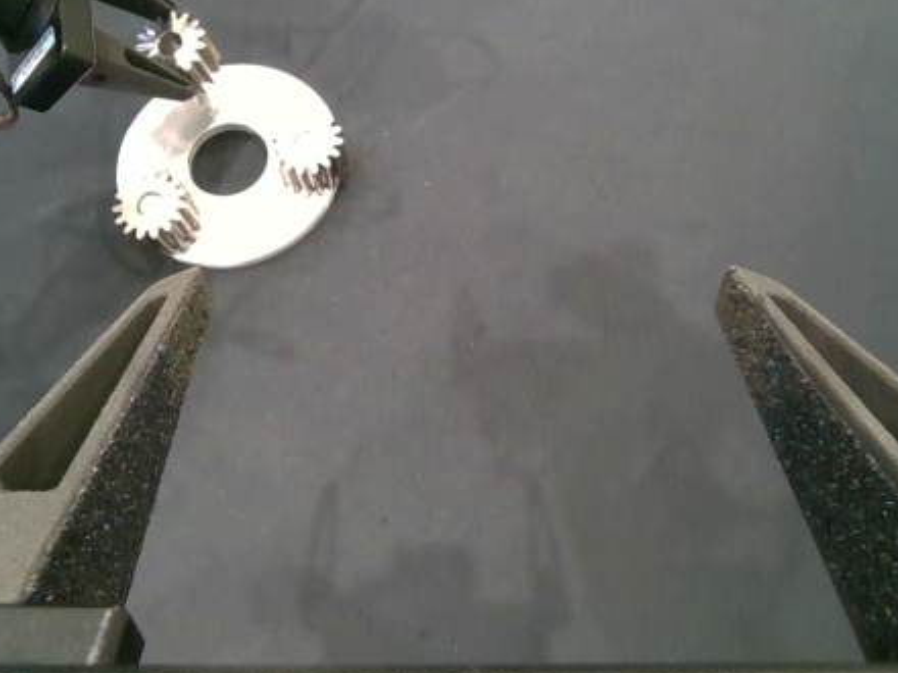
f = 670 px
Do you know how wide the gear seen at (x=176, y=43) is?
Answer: 3.0 cm.
